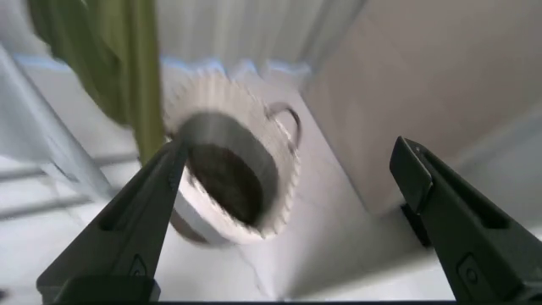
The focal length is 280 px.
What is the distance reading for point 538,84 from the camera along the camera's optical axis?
0.774 meters

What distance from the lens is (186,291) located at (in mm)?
902

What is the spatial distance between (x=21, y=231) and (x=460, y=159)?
1.483m

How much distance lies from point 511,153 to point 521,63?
289 mm

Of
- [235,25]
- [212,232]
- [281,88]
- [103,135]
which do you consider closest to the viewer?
[212,232]

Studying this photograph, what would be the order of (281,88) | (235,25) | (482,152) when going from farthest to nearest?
(281,88)
(235,25)
(482,152)

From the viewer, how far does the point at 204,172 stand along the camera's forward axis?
43.49 inches

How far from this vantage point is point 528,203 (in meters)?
0.860

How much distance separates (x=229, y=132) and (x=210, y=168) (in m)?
0.182

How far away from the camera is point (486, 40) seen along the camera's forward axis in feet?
2.850

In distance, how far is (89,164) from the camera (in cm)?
62.8

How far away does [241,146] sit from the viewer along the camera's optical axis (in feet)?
3.419

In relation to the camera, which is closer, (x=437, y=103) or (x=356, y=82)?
(x=437, y=103)

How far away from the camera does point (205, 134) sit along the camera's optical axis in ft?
3.416

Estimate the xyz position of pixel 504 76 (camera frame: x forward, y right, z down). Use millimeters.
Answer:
(837, 736, -228)

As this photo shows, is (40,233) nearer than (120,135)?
Yes

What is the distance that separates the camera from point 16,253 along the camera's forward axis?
816 millimetres

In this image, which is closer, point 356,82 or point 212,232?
point 212,232

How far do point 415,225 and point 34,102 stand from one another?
1514mm

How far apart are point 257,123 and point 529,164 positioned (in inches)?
34.56

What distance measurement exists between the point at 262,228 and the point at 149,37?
1.692 ft

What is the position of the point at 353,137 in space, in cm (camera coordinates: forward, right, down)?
(136.8, 42.8, -6.3)

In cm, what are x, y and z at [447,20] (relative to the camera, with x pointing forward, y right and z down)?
(96.1, 63.9, -45.9)
